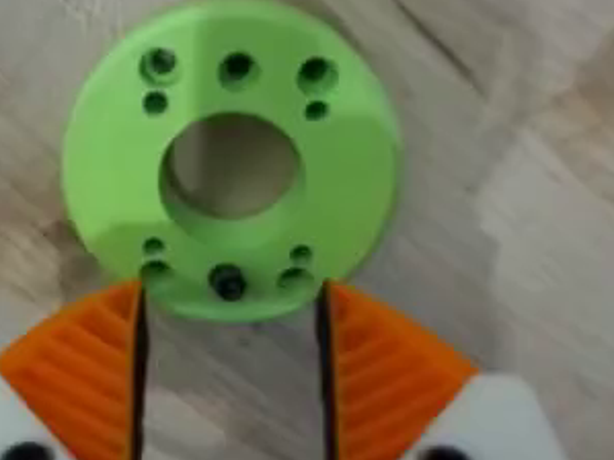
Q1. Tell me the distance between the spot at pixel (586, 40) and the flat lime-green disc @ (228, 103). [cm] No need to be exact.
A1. About 10 cm apart.

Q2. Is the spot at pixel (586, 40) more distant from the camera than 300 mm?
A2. nope

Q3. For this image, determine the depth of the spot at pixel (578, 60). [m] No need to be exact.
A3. Somewhere near 0.21 m.

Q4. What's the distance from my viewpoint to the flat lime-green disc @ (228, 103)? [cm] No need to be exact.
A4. I'd say 19 cm.

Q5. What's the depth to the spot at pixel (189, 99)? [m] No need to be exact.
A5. Approximately 0.18 m.

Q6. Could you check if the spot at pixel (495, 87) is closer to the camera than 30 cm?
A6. yep

